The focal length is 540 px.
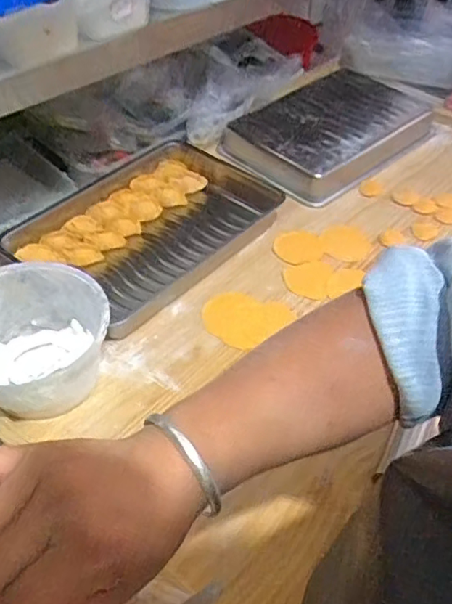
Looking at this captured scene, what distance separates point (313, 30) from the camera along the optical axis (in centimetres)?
120.0

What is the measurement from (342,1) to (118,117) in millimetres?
479

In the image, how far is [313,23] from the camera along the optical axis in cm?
120.4

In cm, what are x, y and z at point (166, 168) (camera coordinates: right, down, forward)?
(-8.9, -19.6, 87.0)

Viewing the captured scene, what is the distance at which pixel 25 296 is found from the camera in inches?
24.47

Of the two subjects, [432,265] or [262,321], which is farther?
[262,321]

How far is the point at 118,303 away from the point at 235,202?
0.833 feet

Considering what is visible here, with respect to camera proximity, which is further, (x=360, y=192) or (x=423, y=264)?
(x=360, y=192)

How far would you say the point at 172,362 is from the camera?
626mm

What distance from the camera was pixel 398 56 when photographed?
3.847ft

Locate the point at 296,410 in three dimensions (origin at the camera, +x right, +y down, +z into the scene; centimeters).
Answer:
(3.8, 5.9, 28.5)

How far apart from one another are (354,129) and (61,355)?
607 millimetres

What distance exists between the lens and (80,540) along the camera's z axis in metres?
0.204

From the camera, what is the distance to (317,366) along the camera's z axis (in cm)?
29.6

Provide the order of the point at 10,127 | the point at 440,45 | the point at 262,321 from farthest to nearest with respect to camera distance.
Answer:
the point at 440,45
the point at 10,127
the point at 262,321

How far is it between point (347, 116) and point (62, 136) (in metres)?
0.469

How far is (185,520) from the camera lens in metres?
0.243

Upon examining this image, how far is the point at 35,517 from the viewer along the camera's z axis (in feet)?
0.672

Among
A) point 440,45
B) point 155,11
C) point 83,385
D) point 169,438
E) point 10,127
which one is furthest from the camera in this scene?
point 440,45

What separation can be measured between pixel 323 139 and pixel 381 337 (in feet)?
2.192

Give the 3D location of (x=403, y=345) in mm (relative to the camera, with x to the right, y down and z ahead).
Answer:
(98, 25, 295)

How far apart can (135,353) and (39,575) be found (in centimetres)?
44.4

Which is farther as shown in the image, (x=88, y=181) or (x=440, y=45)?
(x=440, y=45)
